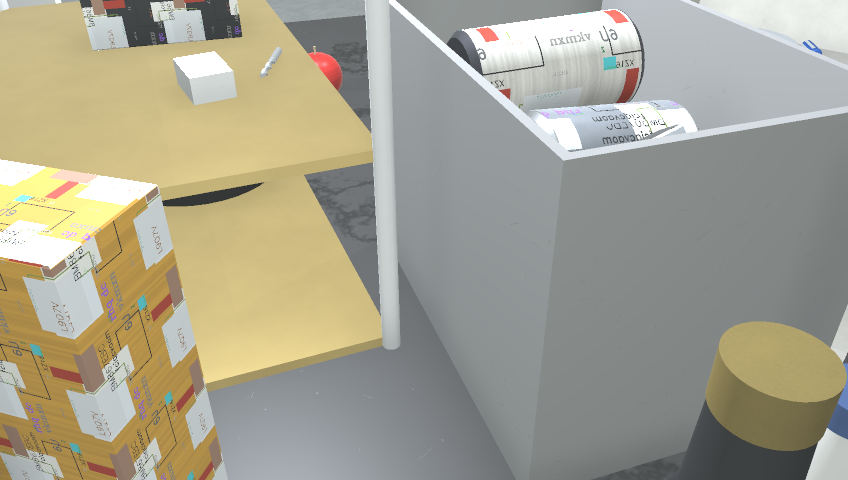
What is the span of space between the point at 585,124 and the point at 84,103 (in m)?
0.349

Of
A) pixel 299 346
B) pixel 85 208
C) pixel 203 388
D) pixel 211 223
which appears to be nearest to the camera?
pixel 85 208

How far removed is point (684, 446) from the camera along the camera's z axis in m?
0.448

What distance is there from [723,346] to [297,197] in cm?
55.9

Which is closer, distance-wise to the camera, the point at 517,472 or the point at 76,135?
the point at 517,472

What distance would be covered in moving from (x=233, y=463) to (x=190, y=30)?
375 millimetres

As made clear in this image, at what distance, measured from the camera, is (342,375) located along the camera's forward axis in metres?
0.509

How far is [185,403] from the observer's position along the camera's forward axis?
0.335m

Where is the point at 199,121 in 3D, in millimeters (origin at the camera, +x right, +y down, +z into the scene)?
(-151, -80, 487)

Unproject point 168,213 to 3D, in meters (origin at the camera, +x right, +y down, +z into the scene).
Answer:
(-0.241, -0.025, 0.682)

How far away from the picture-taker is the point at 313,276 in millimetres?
595

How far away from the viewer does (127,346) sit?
287 millimetres

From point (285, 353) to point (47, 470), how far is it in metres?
0.213

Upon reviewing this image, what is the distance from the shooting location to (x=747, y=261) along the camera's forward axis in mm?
375

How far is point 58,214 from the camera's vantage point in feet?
0.886

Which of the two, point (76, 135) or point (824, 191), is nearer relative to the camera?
point (824, 191)

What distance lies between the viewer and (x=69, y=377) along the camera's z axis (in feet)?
0.891
